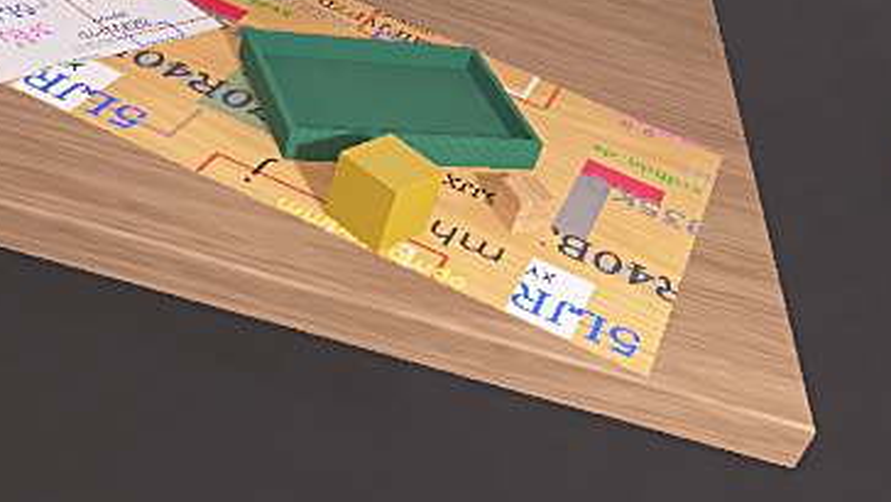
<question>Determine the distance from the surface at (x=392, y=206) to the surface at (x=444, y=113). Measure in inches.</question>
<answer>6.3 inches</answer>
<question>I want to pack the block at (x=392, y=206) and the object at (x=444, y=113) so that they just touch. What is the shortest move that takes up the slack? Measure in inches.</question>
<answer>1.1 inches</answer>
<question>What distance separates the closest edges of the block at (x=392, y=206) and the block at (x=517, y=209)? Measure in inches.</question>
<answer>2.0 inches</answer>
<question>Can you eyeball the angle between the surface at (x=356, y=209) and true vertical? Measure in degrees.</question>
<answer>0 deg</answer>
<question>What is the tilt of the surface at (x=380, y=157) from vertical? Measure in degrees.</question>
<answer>90 deg</answer>
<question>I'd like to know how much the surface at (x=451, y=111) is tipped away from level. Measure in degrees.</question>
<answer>0 deg</answer>
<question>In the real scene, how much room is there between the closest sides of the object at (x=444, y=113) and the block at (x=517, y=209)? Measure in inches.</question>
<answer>1.5 inches</answer>
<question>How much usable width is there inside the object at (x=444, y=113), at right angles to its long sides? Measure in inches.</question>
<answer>4.0 inches</answer>
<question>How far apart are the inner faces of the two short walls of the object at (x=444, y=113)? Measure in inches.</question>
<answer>5.9 inches</answer>
